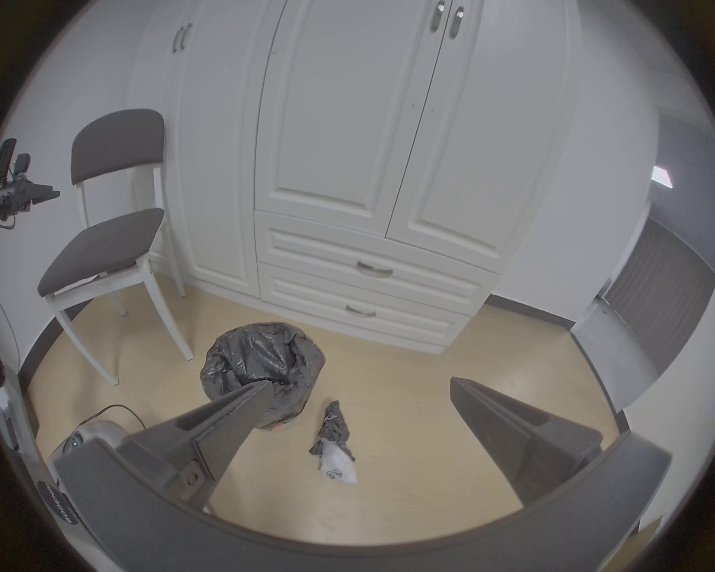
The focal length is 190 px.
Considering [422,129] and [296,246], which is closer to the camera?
[422,129]

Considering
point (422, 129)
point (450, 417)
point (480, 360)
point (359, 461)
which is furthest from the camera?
point (480, 360)

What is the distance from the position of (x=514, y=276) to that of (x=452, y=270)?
0.92 meters

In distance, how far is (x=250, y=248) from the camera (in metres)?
0.60

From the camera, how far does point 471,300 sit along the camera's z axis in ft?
1.95

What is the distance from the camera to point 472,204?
42.9cm

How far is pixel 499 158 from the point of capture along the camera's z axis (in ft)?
1.14

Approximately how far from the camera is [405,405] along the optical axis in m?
0.59

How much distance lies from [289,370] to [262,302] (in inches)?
16.82

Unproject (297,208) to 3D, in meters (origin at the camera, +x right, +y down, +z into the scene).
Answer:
(-0.164, -0.217, 0.503)

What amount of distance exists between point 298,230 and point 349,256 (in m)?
0.17

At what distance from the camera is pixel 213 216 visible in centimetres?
54.3

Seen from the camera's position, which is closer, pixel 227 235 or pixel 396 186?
pixel 396 186

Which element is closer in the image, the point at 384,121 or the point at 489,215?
the point at 384,121

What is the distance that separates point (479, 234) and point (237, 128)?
0.73 metres

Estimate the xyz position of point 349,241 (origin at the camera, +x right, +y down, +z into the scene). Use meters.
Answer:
(-0.019, -0.129, 0.540)

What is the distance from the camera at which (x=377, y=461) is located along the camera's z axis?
0.43m

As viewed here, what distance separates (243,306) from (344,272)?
51.2 cm

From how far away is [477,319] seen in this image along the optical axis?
1.07 meters

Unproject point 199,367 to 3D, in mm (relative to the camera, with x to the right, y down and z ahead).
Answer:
(-545, 278, 521)

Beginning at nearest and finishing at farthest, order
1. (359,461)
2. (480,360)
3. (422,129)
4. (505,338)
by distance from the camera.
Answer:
(422,129)
(359,461)
(480,360)
(505,338)

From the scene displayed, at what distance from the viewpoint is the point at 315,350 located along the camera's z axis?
0.45 metres

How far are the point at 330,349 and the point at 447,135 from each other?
761mm
